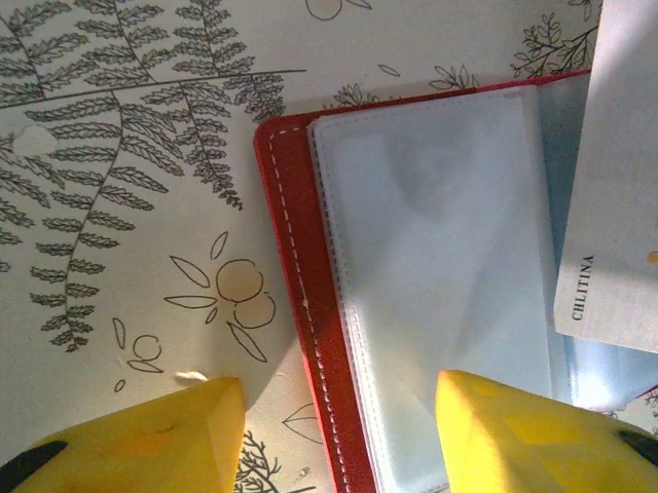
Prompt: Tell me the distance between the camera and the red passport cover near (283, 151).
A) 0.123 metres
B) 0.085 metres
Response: B) 0.085 metres

